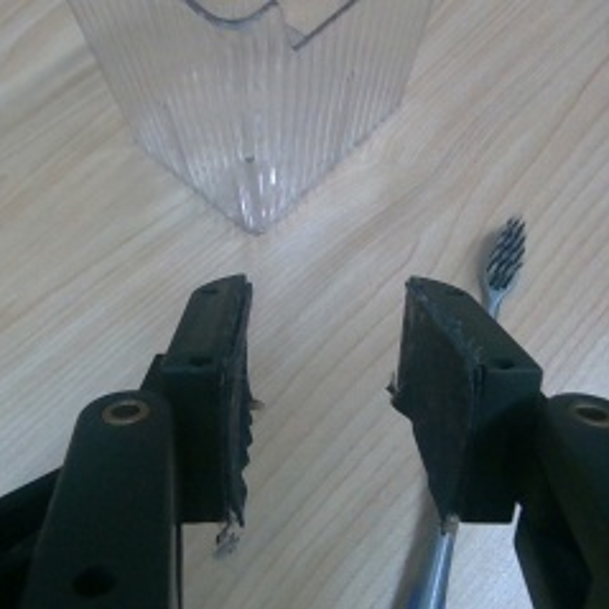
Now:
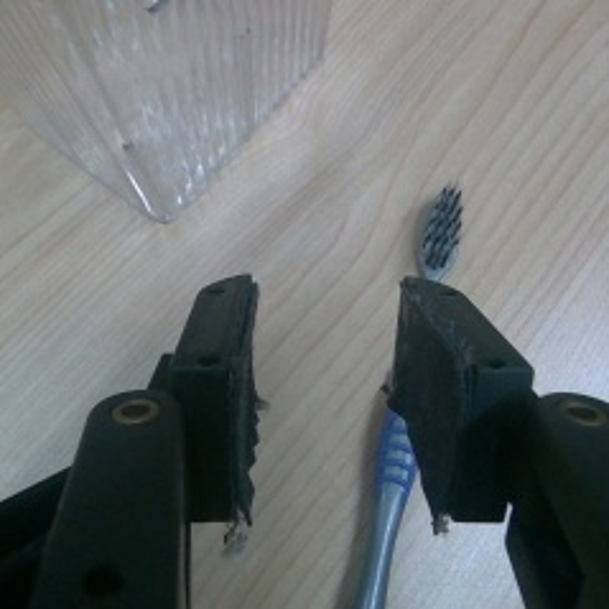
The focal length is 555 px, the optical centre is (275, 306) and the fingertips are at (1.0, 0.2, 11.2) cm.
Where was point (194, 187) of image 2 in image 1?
[285, 205]
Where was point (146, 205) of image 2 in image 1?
[246, 216]
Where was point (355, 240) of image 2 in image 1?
[425, 261]
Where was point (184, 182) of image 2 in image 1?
[279, 200]
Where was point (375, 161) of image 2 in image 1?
[445, 195]
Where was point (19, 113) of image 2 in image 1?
[135, 132]
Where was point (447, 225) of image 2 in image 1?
[511, 250]
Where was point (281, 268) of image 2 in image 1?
[358, 281]
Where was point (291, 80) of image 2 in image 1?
[373, 122]
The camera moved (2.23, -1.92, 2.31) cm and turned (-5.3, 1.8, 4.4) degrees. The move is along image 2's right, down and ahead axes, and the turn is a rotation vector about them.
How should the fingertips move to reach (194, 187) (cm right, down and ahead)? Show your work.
Same point in image 1: (285, 205)
Lens distortion: small
Corrected for the turn = (285, 205) rotated by (5.3, -1.8, -4.4) degrees = (258, 151)
Disparity in x = 258 - 194 = 64 px
Pixels from centre = 258 - 275 = -17 px
Depth = (focal length × move right - pixels from centre × move ahead) / disparity = (555 × 2.23 - (-17) × 2.31) / 64 = (1237.65 - (-39.27)) / 64 = 1276.92 / 64 = 20.0 cm
Right of the camera = (x - centre x) × depth / focal length = (194 - 275) × 20.0 / 555 = -2.9 cm
Down from the camera = (y - centre y) × depth / focal length = (187 - 306) × 20.0 / 555 = -4.3 cm
From the fingertips = (right, down, depth) - fingertips = (-2.9, -4.3, 20.0) - (1.0, 0.2, 11.2) = (-3.9, -4.5, 8.8) cm
Between the fingers? no
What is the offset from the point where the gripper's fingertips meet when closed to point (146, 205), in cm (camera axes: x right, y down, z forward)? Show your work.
Same point in image 1: (246, 216)
Lens distortion: small
Corrected for the turn = (246, 216) rotated by (5.3, -1.8, -4.4) degrees = (219, 165)
Disparity in x = 219 - 146 = 73 px
Pixels from centre = 219 - 275 = -56 px
Depth = (focal length × move right - pixels from centre × move ahead) / disparity = (555 × 2.23 - (-56) × 2.31) / 73 = (1237.65 - (-129.36)) / 73 = 1367.01 / 73 = 18.7 cm
Right of the camera = (x - centre x) × depth / focal length = (146 - 275) × 18.7 / 555 = -4.3 cm
Down from the camera = (y - centre y) × depth / focal length = (205 - 306) × 18.7 / 555 = -3.4 cm
From the fingertips = (right, down, depth) - fingertips = (-4.3, -3.4, 18.7) - (1.0, 0.2, 11.2) = (-5.3, -3.6, 7.5) cm
Between the fingers? no
